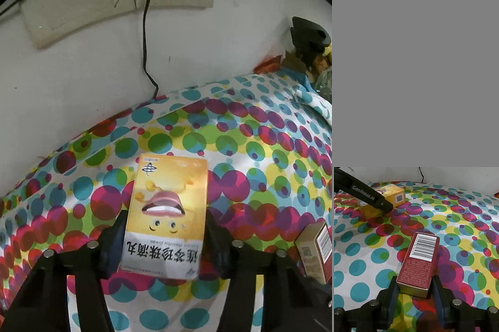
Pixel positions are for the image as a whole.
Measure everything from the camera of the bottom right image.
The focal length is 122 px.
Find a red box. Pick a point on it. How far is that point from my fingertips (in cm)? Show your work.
Where the fingertips would meet: at (415, 280), depth: about 12.9 cm
Red box: at (419, 264), depth: about 10.8 cm
Forward = object depth - fingertip depth = 10.8 - 12.9 = -2.1 cm
Right of the fingertips: about 0.3 cm
Down from the fingertips: about -2.0 cm
Total distance = sqrt(forward^2 + right^2 + down^2) = sqrt((-2.1)^2 + 0.3^2 + (-2.0)^2) = 2.9 cm
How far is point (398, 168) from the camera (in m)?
0.282
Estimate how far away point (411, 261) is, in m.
0.110
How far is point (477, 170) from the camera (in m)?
0.234
